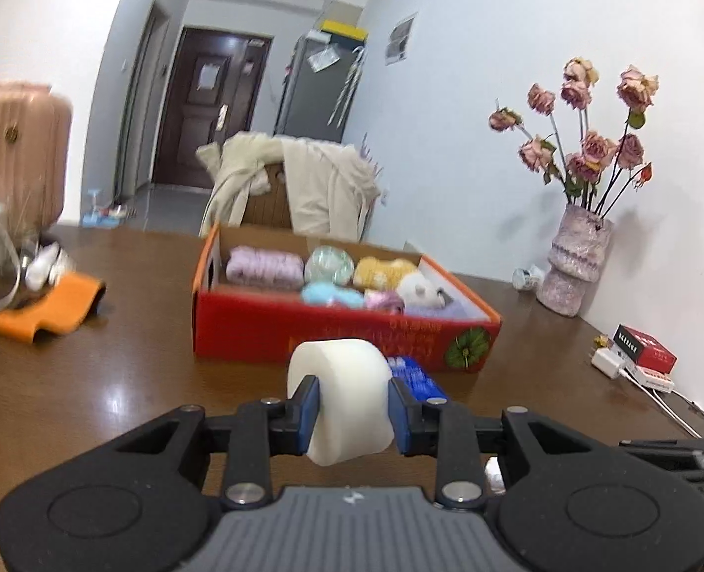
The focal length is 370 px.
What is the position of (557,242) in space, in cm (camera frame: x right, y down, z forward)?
(46.0, -9.9, 73.5)

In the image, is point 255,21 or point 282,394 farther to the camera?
point 255,21

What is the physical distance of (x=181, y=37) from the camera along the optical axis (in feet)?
11.33

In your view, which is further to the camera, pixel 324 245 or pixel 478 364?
pixel 324 245

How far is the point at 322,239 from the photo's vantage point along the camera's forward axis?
53.9 centimetres

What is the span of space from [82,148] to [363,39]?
2.41 meters

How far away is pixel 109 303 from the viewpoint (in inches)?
13.90

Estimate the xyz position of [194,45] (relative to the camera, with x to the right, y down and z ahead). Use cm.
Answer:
(-194.4, -297.7, 355.2)

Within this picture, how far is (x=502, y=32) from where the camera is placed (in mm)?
1088

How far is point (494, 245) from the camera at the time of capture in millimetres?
1132

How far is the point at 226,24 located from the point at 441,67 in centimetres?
355.1

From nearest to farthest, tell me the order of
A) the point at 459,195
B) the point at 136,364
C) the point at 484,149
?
the point at 136,364 → the point at 484,149 → the point at 459,195

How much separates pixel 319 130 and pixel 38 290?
2895 mm

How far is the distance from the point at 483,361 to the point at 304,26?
188.25 inches

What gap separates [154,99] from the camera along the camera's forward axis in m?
3.49

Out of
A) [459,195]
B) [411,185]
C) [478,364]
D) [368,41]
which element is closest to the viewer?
[478,364]

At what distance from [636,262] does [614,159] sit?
23.2 centimetres

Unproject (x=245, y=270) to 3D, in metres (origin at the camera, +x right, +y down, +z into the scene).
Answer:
(-0.138, -0.021, 0.466)

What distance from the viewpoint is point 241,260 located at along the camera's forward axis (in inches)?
18.72

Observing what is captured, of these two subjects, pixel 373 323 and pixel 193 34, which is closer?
pixel 373 323

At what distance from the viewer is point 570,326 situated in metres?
0.69

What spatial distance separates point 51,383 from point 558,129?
1177 mm

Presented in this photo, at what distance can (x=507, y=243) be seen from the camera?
3.517 feet
